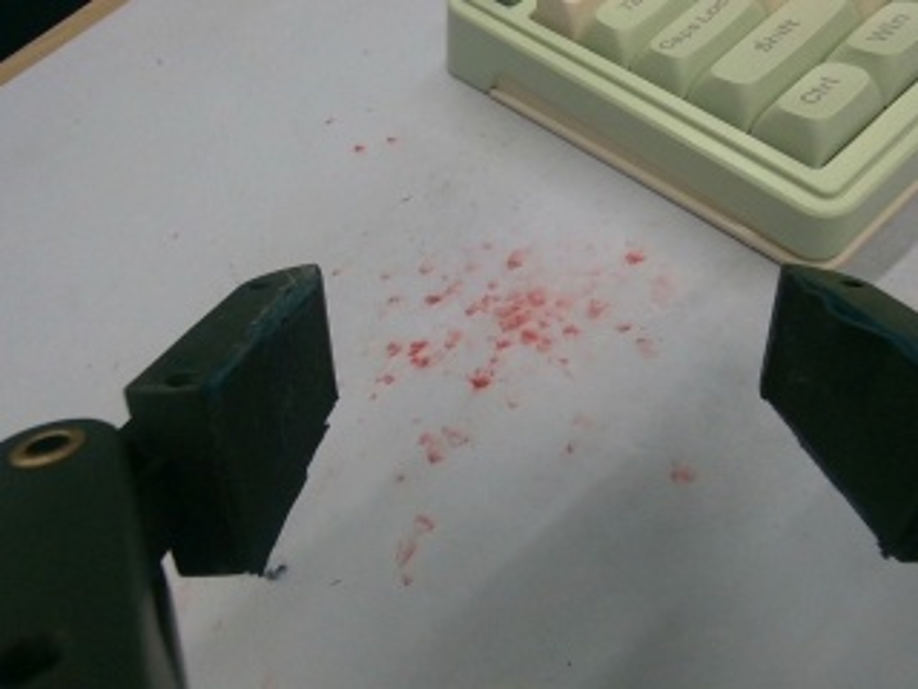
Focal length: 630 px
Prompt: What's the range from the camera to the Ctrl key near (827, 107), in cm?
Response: 12.9

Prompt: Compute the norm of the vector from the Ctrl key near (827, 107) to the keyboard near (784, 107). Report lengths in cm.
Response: 0.8

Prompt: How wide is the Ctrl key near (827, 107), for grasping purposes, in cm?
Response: 1.6

